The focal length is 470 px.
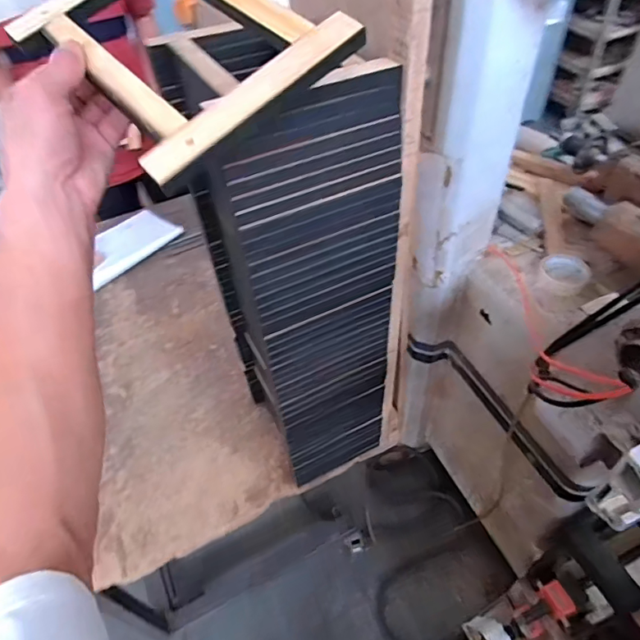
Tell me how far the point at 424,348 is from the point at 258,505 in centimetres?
58.8

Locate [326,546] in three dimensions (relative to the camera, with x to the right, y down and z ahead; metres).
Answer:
(0.021, 0.689, 1.426)

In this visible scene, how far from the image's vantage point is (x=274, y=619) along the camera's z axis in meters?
1.378

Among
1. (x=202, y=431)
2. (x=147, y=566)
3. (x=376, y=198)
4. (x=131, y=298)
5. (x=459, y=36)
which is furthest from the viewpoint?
(x=131, y=298)

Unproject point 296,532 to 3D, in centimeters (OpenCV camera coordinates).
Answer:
(-7.2, 65.5, 145.1)

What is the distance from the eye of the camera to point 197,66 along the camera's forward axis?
1.446 ft

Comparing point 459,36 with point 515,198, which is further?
point 515,198

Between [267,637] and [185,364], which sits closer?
[185,364]

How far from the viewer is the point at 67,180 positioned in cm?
32.2

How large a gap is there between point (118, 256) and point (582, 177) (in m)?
1.285

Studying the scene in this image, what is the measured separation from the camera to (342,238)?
1.689 ft

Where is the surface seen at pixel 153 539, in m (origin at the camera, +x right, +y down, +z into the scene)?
(-0.290, 0.384, 0.821)

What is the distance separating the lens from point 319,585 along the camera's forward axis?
1.408 meters

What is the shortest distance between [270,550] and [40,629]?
4.401 ft

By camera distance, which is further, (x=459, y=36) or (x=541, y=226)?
(x=541, y=226)

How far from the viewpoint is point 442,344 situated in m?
1.185

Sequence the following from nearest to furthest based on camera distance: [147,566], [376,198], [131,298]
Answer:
[376,198] < [147,566] < [131,298]

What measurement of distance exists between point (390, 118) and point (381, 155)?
0.035m

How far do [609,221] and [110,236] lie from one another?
141.6 centimetres

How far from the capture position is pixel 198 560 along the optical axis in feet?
4.572

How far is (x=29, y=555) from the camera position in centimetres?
26.1

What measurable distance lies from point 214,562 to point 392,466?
25.12 inches

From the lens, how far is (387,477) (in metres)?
1.585
